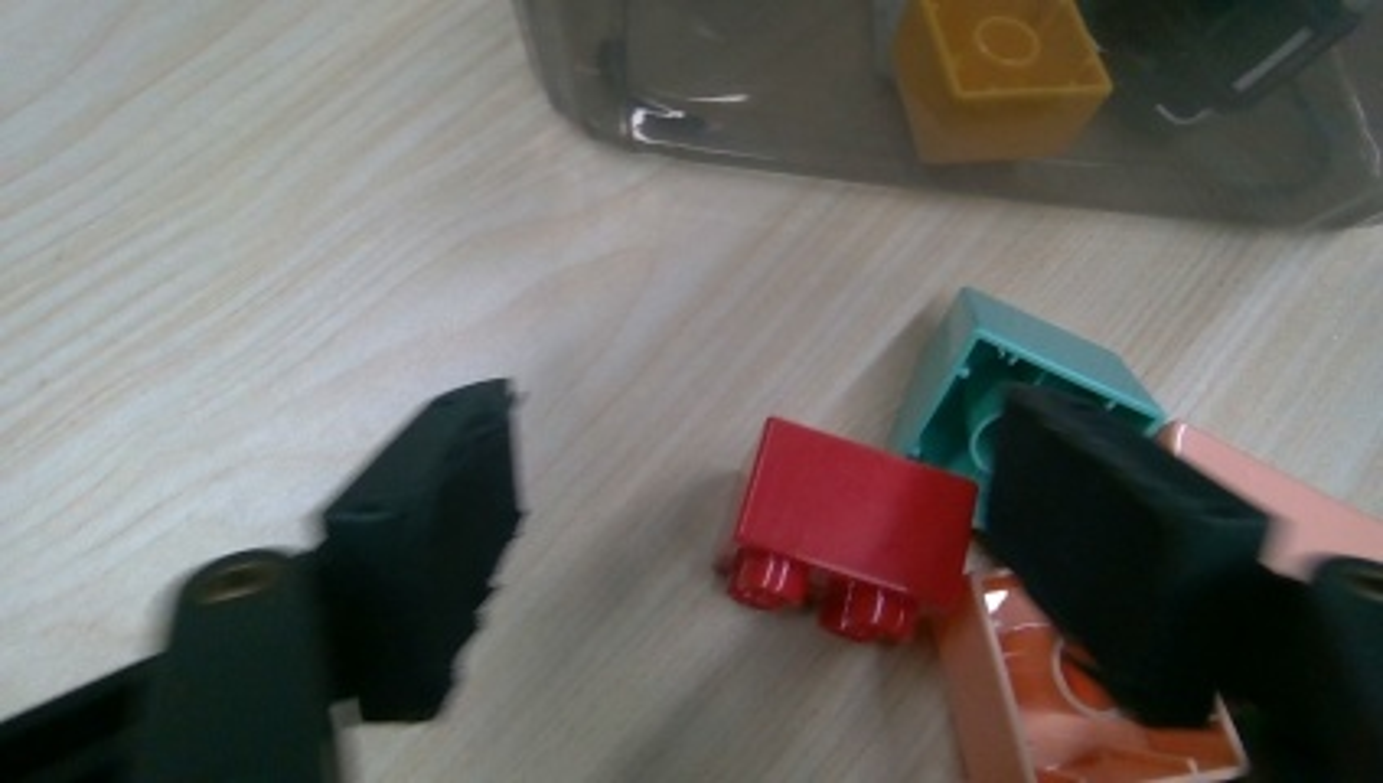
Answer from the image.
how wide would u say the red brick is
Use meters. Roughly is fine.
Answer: 0.03m
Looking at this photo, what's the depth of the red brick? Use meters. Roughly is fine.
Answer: 0.10m
